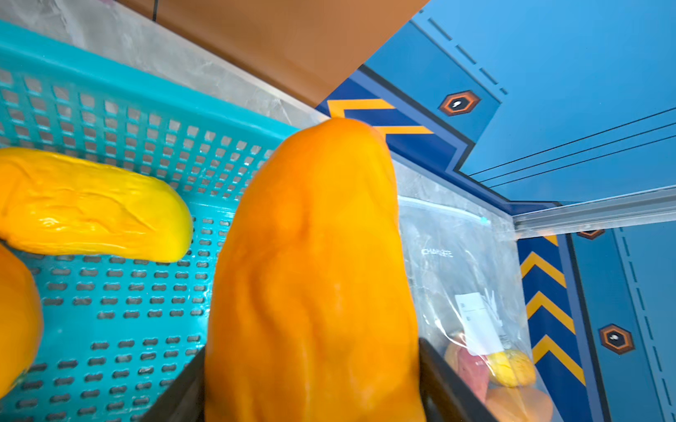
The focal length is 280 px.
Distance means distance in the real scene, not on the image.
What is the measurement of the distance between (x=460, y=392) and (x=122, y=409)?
22.7 centimetres

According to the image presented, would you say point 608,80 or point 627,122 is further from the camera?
point 627,122

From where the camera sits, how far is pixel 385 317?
79 mm

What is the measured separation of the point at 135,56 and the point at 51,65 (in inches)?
5.54

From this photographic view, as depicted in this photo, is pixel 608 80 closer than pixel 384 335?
No

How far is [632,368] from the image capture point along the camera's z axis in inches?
21.09

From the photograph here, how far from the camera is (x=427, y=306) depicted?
1.355ft

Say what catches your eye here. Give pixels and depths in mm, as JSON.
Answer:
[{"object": "orange mango", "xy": [314, 274], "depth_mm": 74}, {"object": "basket", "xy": [60, 66], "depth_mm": 118}]

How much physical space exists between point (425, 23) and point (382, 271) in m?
0.264

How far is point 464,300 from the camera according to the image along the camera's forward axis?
0.417 metres

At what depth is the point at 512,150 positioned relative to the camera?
453 mm

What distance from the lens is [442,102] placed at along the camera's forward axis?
35.9 centimetres

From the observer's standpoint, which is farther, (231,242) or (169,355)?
(169,355)

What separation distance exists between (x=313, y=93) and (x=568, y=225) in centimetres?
61.8

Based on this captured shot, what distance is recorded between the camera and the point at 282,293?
0.238 ft

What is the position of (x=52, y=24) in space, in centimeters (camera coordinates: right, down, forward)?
(-22.7, -13.9, 19.7)

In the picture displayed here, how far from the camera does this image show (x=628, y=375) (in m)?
0.537

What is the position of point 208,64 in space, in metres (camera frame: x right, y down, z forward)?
(-0.136, -0.143, 0.274)
